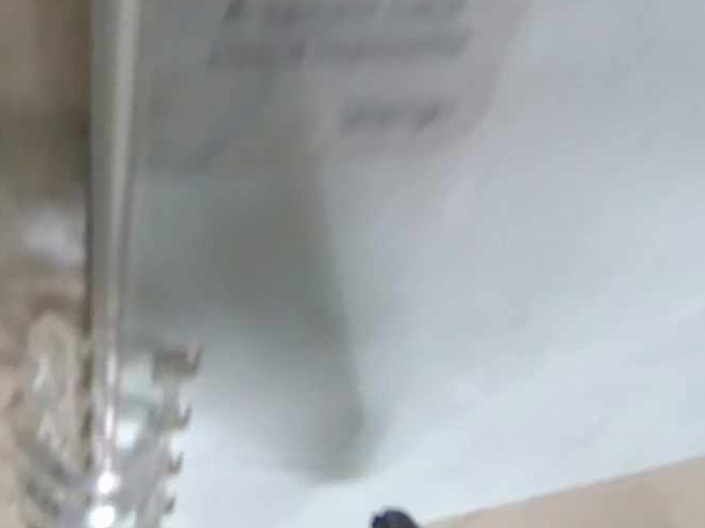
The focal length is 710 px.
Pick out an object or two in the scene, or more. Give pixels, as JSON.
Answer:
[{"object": "wire spiral", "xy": [101, 495]}]

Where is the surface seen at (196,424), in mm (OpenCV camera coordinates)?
(-20, 18, 90)

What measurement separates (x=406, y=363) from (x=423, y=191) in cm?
3.0

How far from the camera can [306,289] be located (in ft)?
0.261

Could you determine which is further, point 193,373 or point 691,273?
point 691,273

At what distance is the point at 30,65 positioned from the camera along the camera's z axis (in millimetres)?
48

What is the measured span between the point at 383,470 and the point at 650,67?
0.235 feet

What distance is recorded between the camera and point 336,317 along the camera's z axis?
3.37 inches

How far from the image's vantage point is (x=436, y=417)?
4.48 inches

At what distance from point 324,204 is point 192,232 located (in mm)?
13

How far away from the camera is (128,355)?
7.4 cm

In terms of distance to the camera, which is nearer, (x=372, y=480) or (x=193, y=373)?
(x=193, y=373)

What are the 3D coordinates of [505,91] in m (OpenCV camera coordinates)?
(0.013, -0.015, 0.069)

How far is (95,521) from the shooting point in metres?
0.089

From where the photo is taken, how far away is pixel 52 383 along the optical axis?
0.233 feet

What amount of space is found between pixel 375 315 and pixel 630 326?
43 mm

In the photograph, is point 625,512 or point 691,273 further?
point 625,512

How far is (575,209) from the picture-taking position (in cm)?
8.7
